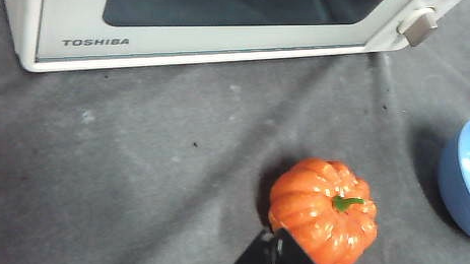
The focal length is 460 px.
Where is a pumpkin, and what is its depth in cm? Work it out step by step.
Pixel: (324, 205)
Edges: (282, 175), (367, 246)
Size in the image = sqrt((367 - 282)^2 + (246 - 175)^2) = 111 px
Actual size ≈ 8.2 cm
Depth = focal length * actual size / size in the image = 460 * 8.2 / 111 = 34.0 cm
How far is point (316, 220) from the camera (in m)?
0.325
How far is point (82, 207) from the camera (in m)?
0.301
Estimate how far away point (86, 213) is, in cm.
30.1
